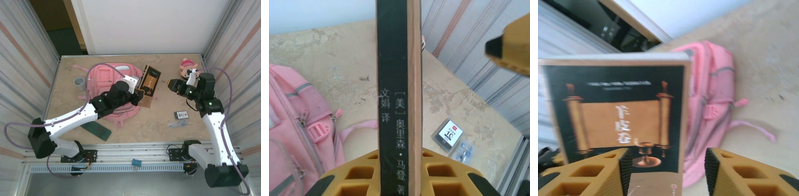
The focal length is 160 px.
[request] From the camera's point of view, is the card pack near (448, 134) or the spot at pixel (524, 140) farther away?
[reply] the spot at pixel (524, 140)
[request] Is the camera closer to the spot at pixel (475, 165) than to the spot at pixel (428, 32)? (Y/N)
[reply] Y
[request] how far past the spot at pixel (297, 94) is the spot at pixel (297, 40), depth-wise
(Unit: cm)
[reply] approximately 14.1 cm
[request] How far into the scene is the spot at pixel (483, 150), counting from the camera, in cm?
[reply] approximately 43.4 cm
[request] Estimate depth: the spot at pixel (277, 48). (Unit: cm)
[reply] approximately 44.2 cm
